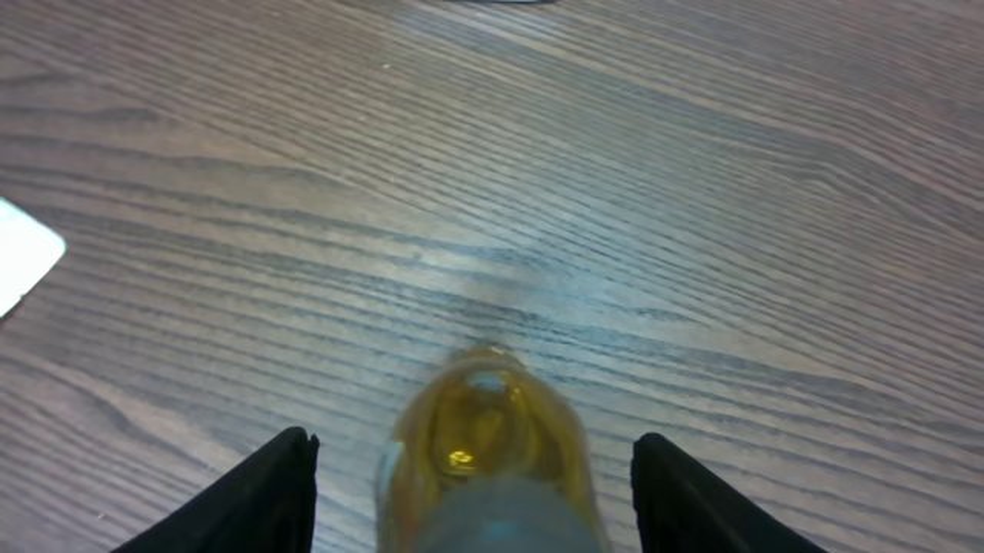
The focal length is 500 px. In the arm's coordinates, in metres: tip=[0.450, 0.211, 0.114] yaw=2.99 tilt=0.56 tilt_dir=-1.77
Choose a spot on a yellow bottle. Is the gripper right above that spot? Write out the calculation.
Yellow bottle: pixel (485, 438)
Spot straight below the gripper: (480, 397)
Error right in the image ≈ 0.002 m
Error up in the image ≈ -0.014 m
Image right, in the arm's axes = (cos(yaw), sin(yaw)) = (cos(2.99), sin(2.99)) = (-0.989, 0.151)
Image up, in the arm's axes = (-sin(yaw), cos(yaw)) = (-0.151, -0.989)
Move = error right × image right + error up × image up = 0.002 × (-0.989, 0.151) + (-0.014) × (-0.151, -0.989) = (0.000, 0.014) m
Goal = tip + move = (0.450, 0.211) + (0.000, 0.014) = (0.450, 0.225) m
Distance to move = √(0.000² + 0.014²) = 0.014 m
Lined up (within 0.02 m)? 0.014 < 0.02, so yes
